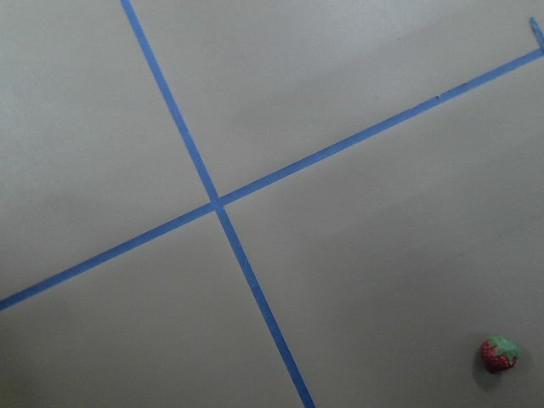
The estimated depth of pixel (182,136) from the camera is 43.2 cm.
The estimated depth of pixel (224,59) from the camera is 44.1 cm.
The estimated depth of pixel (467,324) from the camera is 40.0 cm.
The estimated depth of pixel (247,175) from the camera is 42.5 cm.
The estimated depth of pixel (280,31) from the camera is 44.4 cm.
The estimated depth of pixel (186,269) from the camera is 41.3 cm.
